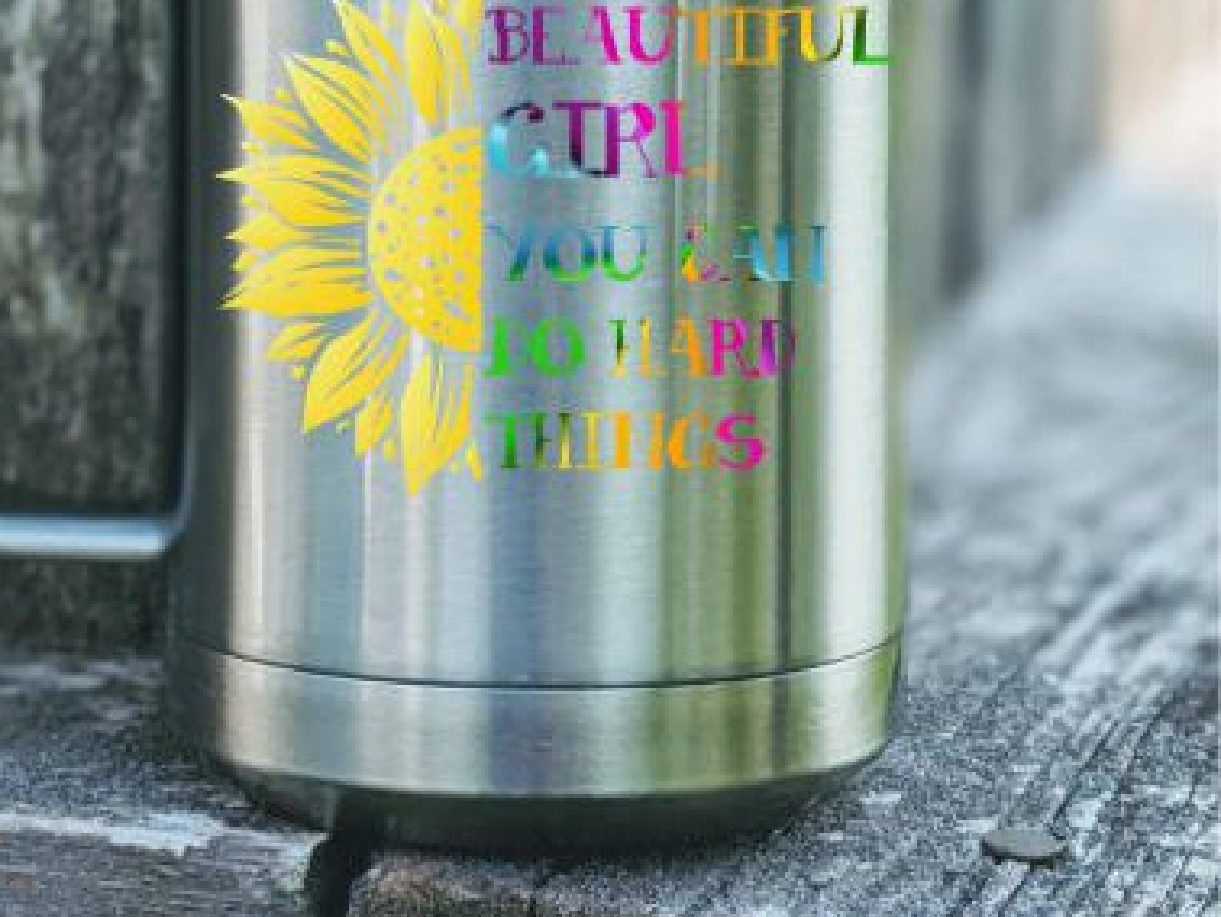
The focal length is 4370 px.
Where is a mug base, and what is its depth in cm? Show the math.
Position in the image: (537, 747)
Edge pixels: (176, 721), (880, 747)
Size in pixels = √((880 − 176)² + (747 − 721)²) = 704 px
True size ≈ 7.7 cm
Depth = focal length × true size ÷ size in pixels = 4370 × 7.7 ÷ 704 = 47.8 cm
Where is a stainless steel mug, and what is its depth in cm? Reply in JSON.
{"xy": [499, 234], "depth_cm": 46.7}
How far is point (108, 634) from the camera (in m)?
0.56
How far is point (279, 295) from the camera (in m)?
0.48
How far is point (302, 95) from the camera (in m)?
0.47
